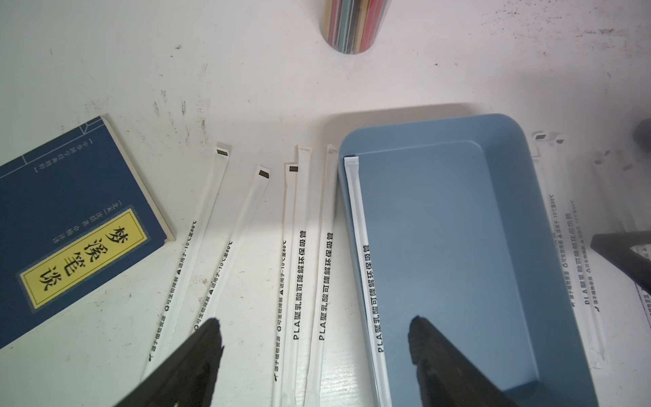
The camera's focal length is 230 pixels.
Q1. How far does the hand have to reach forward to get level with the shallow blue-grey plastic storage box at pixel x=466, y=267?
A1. roughly 11.7 centimeters

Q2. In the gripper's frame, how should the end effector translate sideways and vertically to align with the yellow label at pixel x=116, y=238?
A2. 17.5 centimeters to the left and 2.6 centimeters down

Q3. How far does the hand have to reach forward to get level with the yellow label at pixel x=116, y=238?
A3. roughly 9.7 centimeters

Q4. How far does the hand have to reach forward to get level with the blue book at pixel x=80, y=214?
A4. roughly 10.6 centimeters

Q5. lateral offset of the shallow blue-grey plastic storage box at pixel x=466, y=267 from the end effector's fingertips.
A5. 14.8 centimeters to the right

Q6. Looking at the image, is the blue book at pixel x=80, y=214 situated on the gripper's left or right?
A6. left

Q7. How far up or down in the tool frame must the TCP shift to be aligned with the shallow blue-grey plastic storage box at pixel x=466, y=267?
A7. 7.4 centimeters down

